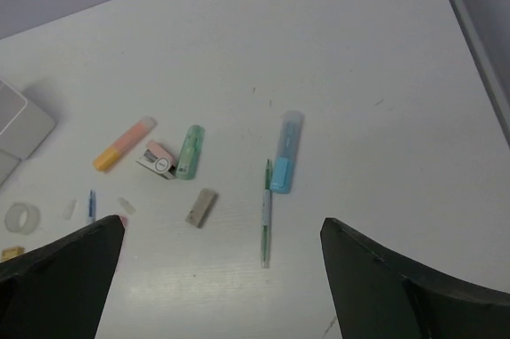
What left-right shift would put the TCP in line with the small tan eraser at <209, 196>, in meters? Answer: 0.029 m left
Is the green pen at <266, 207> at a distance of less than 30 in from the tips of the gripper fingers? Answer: Yes
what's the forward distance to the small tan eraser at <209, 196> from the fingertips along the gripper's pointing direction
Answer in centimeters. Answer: 21.2 cm
